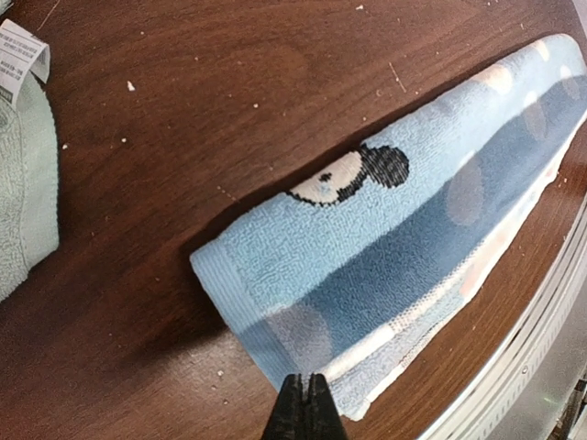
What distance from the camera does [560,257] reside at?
10.94 inches

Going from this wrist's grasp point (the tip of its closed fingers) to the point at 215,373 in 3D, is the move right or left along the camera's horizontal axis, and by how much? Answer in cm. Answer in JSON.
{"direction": "left", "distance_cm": 3.9}

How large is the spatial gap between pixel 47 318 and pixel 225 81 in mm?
122

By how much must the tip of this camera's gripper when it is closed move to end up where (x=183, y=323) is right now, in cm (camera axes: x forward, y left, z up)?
(2.4, 4.9, 1.4)

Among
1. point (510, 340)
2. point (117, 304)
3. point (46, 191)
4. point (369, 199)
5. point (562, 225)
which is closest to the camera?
point (46, 191)

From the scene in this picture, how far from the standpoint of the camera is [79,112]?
0.09m

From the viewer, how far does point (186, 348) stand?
0.12m

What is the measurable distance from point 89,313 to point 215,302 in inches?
2.10

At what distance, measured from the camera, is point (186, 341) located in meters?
0.12

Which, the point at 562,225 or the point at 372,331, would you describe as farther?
the point at 562,225

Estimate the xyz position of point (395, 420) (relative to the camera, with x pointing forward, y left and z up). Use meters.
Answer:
(0.181, -0.066, -0.133)

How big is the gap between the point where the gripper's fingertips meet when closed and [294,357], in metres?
0.03

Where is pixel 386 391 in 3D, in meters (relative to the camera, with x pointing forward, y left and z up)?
(0.171, -0.054, -0.102)

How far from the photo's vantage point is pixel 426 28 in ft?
0.51

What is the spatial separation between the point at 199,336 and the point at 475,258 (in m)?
0.16

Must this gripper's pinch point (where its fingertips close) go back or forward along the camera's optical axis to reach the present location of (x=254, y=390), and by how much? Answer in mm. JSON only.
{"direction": "forward", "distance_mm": 41}

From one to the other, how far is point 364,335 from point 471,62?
0.20 metres

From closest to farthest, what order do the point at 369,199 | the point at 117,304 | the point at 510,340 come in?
the point at 117,304 → the point at 369,199 → the point at 510,340

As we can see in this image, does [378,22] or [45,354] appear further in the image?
[378,22]

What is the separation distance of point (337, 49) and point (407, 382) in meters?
0.20

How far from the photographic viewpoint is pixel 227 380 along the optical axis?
0.13 meters

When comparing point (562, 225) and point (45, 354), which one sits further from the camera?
point (562, 225)

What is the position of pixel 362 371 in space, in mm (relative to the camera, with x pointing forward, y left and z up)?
(141, -31, -71)

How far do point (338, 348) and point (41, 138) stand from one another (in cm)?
14.7

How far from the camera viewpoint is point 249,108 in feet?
0.39

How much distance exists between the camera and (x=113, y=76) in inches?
3.73

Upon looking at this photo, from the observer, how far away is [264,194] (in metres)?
0.13
